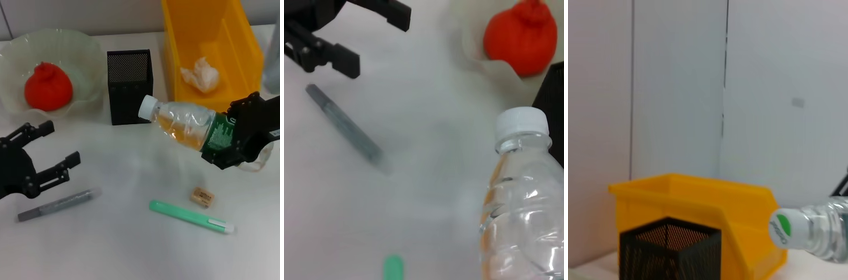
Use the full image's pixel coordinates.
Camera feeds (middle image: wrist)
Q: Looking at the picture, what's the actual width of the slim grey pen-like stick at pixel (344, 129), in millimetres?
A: 15mm
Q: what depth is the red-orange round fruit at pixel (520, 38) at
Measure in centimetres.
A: 39.8cm
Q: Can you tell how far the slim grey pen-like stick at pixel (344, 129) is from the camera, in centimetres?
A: 35.5cm
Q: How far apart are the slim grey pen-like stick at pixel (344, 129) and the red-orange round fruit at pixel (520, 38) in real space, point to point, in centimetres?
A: 21.6cm
